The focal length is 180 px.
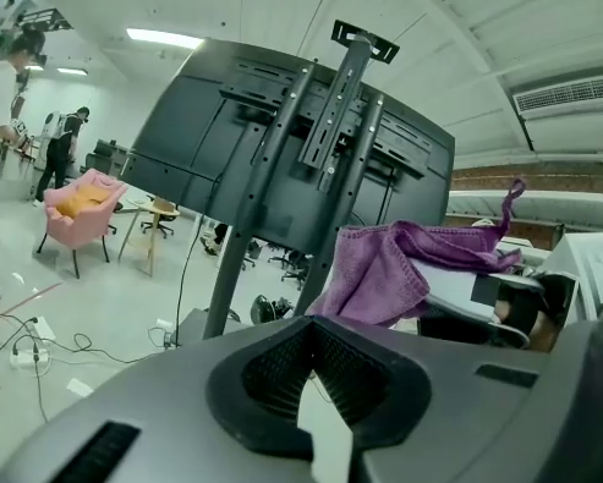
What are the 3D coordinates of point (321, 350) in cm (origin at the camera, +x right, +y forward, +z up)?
(1.1, 9.9, -6.3)

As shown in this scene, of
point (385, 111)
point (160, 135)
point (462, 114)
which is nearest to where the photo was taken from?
point (160, 135)

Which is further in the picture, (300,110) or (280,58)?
(280,58)

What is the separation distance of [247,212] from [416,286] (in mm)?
369

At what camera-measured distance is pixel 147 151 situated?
0.460m

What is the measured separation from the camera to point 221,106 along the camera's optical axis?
488 mm

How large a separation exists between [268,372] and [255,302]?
60.86 inches

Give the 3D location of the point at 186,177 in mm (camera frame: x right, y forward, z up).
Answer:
(-339, 474, 183)

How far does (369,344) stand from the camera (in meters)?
0.075

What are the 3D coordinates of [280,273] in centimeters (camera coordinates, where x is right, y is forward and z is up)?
(-40.4, 356.4, -62.1)

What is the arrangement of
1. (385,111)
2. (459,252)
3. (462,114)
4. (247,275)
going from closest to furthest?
(459,252)
(385,111)
(462,114)
(247,275)

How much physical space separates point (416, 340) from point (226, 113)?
68.5 centimetres

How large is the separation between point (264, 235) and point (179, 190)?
29.1 centimetres

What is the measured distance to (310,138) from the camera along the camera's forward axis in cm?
44.4

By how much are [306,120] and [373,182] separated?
11.21 inches

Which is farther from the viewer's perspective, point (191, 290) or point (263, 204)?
point (191, 290)

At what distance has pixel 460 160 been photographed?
1907mm

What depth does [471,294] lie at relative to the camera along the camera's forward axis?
0.303 feet

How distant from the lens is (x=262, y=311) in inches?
56.37

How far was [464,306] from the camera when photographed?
9.3 cm

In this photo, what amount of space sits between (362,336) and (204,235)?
11.407 feet

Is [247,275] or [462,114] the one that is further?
[247,275]

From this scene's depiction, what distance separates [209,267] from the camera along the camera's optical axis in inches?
104.34
